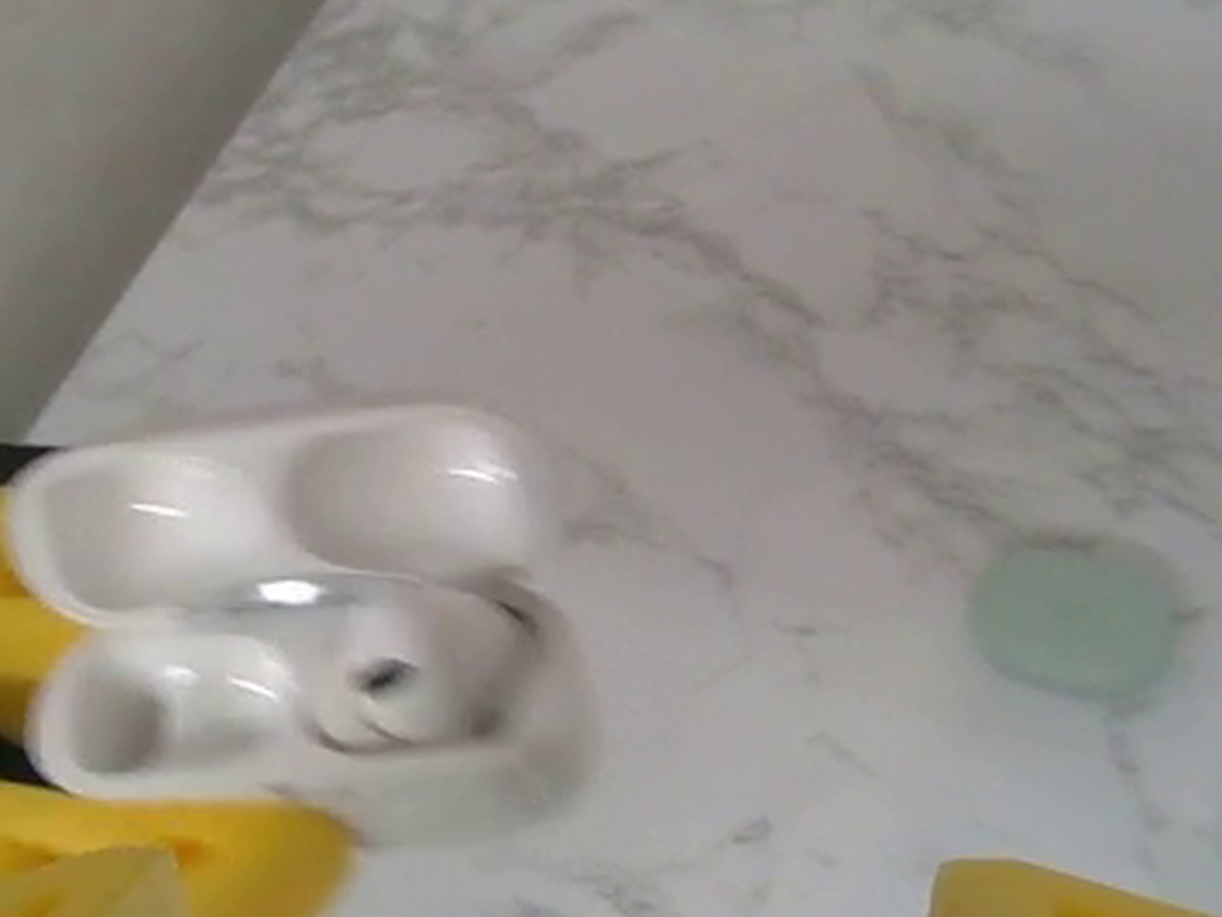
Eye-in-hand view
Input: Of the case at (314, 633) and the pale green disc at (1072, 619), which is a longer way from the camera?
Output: The pale green disc
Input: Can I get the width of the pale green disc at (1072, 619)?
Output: 66 mm
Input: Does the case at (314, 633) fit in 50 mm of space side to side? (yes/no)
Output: Yes
